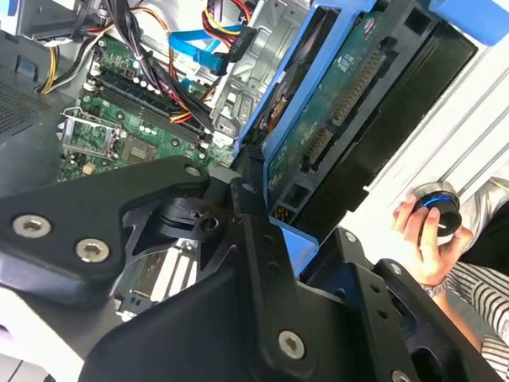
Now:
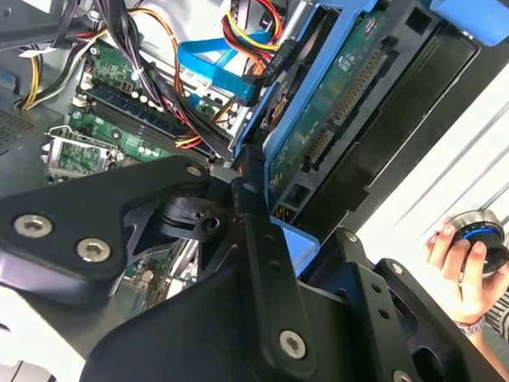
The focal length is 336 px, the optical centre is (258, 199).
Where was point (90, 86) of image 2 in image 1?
[98, 72]
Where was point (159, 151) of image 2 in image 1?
[157, 130]
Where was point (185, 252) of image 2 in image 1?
hidden
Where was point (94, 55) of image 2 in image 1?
[102, 47]
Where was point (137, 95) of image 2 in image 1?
[138, 80]
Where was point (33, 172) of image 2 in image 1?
[48, 148]
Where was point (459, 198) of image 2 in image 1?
[420, 172]
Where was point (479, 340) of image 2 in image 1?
[443, 302]
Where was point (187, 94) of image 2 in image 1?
[179, 80]
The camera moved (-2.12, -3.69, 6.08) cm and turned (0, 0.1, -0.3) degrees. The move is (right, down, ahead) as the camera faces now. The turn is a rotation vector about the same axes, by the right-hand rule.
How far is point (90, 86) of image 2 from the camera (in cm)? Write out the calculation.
In image 1: (98, 72)
Lens distortion: small
Without the rotation = (98, 72) rotated by (0, -0.1, 0.3) degrees = (98, 71)
Shift in y = 71 - 86 = -15 px
Pixels from centre = 71 - 199 = -128 px
Depth = (focal length * move down - pixels from centre * move ahead) / shift = (336 * (-3.69) - (-128) * 6.08) / (-15) = (-1239.84 - (-778.24)) / (-15) = -461.6 / (-15) = 30.8 cm
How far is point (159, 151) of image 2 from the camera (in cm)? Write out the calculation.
In image 1: (157, 130)
Lens distortion: small
Without the rotation = (157, 130) rotated by (0, -0.1, 0.3) degrees = (157, 129)
Shift in y = 129 - 151 = -22 px
Pixels from centre = 129 - 199 = -70 px
Depth = (focal length * move down - pixels from centre * move ahead) / shift = (336 * (-3.69) - (-70) * 6.08) / (-22) = (-1239.84 - (-425.6)) / (-22) = -814.24 / (-22) = 37.0 cm
